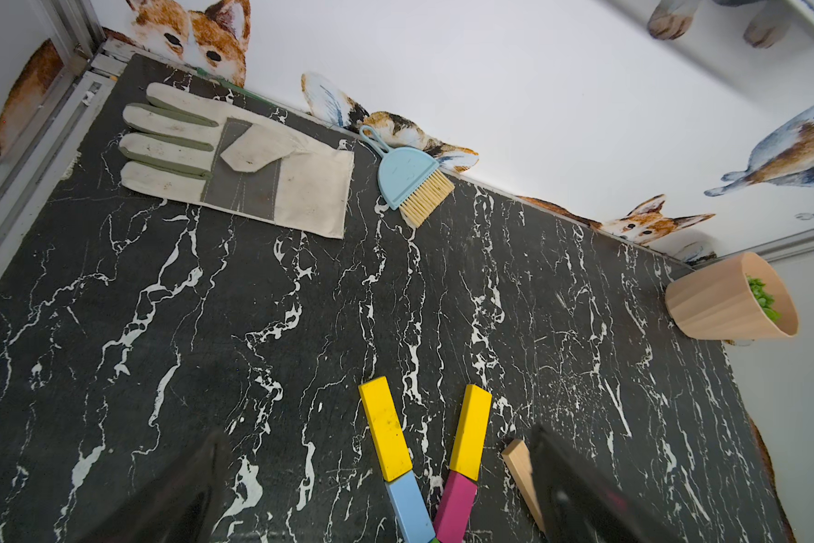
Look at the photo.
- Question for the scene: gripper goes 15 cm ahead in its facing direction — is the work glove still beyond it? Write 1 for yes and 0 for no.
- 1
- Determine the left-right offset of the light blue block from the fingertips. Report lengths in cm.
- Right 2.9 cm.
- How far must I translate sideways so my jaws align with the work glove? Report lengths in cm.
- Left 19.4 cm.
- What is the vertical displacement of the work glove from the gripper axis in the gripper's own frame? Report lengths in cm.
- Up 3.6 cm.
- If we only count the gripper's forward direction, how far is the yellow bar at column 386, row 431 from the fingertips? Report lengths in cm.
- About 15.0 cm.
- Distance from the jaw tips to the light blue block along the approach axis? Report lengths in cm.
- About 10.5 cm.
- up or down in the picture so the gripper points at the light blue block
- Down.
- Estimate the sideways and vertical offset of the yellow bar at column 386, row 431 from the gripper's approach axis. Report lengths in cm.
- Right 0.5 cm, down 19.5 cm.
